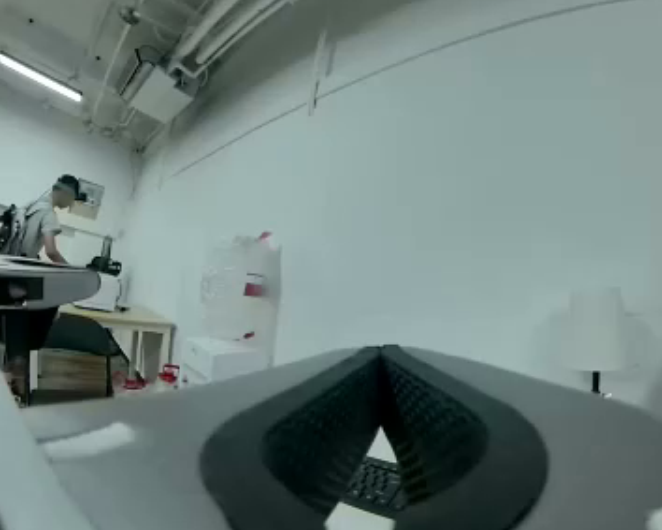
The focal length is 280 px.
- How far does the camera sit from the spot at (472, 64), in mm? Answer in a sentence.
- Measured from the camera, the spot at (472, 64) is 829 mm away.
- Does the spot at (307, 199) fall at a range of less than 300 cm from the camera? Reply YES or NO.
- YES.
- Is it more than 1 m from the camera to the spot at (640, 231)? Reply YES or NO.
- NO.
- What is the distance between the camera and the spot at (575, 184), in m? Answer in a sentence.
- From the viewpoint of this photo, the spot at (575, 184) is 0.591 m away.
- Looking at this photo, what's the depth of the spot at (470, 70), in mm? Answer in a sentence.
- From the lens, the spot at (470, 70) is about 833 mm away.
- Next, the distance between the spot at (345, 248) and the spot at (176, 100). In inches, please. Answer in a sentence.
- The spot at (345, 248) and the spot at (176, 100) are 115.4 in apart.
